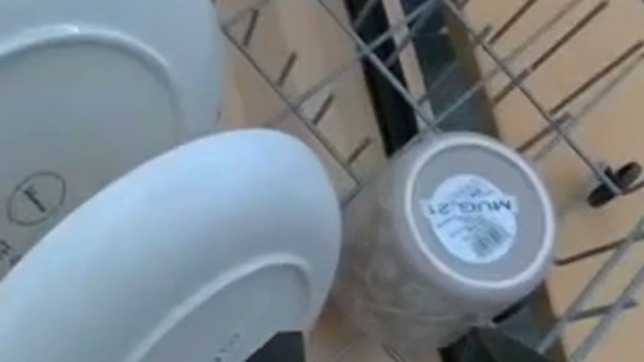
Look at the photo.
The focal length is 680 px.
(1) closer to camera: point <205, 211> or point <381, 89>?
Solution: point <205, 211>
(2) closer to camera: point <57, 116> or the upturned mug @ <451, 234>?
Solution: point <57, 116>
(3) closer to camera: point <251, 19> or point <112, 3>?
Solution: point <112, 3>
